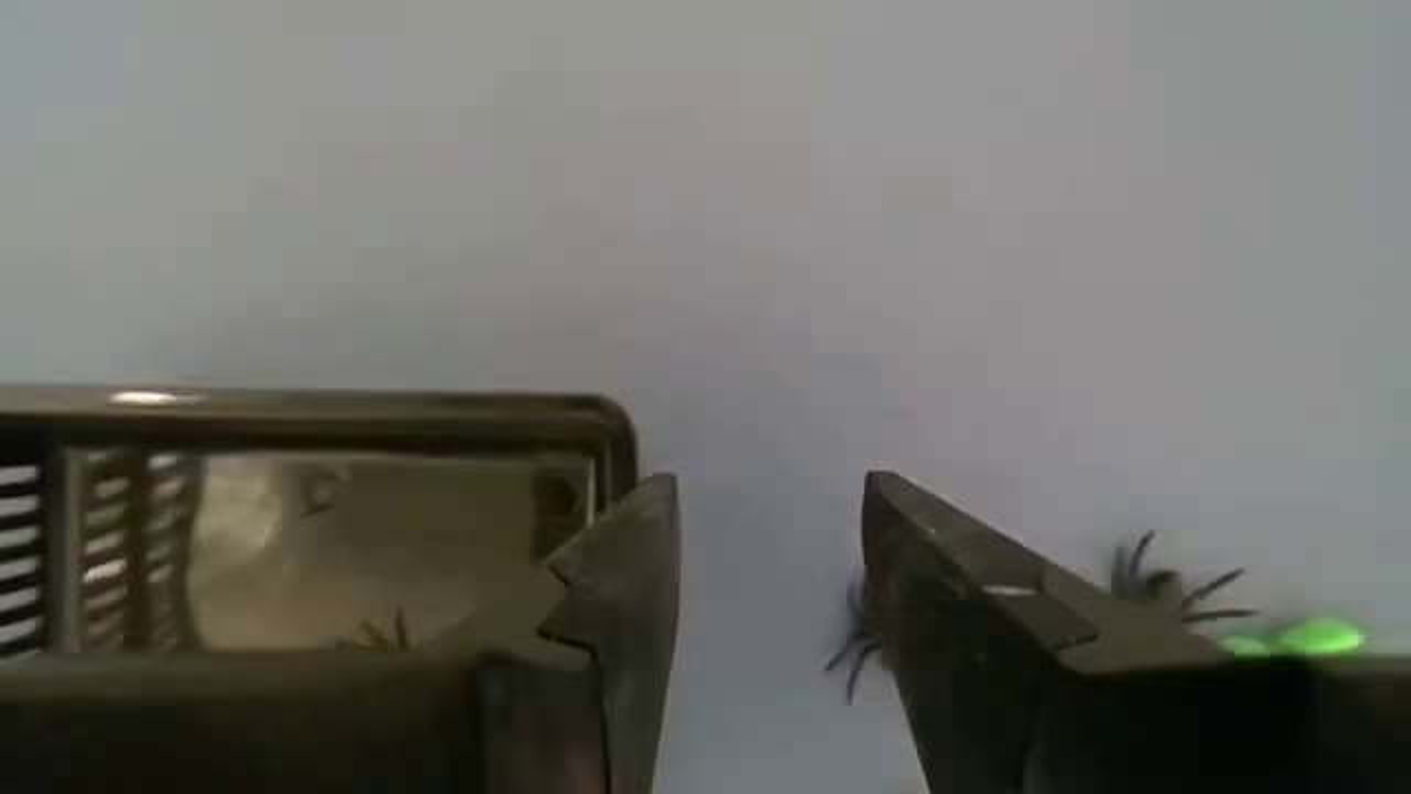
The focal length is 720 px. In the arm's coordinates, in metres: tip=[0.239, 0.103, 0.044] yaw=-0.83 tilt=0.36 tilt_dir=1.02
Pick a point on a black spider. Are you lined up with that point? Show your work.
Black spider: at (1154, 587)
Spot straight below the gripper: (776, 478)
Offset right in the picture ≈ 0.081 m
Offset up in the picture ≈ -0.023 m
Picture right, in the arm's axes = (cos(yaw), sin(yaw)) = (cos(-0.83), sin(-0.83)) = (0.675, -0.738)
Picture up, in the arm's axes = (-sin(yaw), cos(yaw)) = (0.738, 0.675)
Move = offset right × picture right + offset up × picture up = 0.081 × (0.675, -0.738) + (-0.023) × (0.738, 0.675) = (0.038, -0.075) m
Goal = tip + move = (0.239, 0.103) + (0.038, -0.075) = (0.277, 0.028) m
Length of the move = √(0.038² + (-0.075)²) = 0.084 m
Lined up (within 0.02 m)? 0.084 ≥ 0.02, so no
